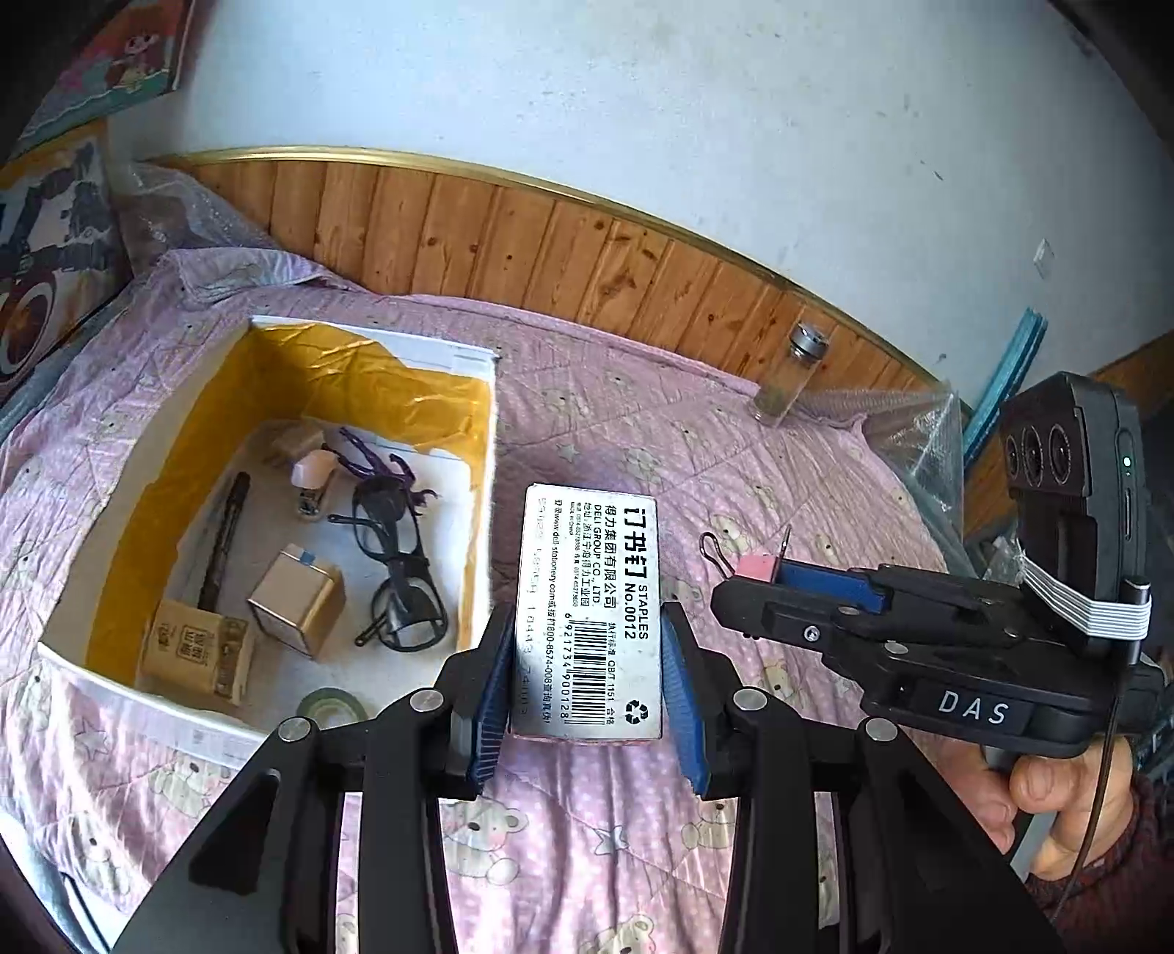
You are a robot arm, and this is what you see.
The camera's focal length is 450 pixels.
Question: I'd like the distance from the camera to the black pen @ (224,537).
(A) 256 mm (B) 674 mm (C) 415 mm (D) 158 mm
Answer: A

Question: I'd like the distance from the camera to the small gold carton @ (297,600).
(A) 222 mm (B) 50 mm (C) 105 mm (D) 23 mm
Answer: A

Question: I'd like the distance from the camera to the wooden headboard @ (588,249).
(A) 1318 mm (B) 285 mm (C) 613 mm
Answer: C

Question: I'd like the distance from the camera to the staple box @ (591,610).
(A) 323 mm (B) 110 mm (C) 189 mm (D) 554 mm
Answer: B

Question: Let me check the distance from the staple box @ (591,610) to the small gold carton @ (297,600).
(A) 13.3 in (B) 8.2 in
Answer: B

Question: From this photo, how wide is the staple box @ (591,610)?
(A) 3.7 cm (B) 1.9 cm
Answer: A

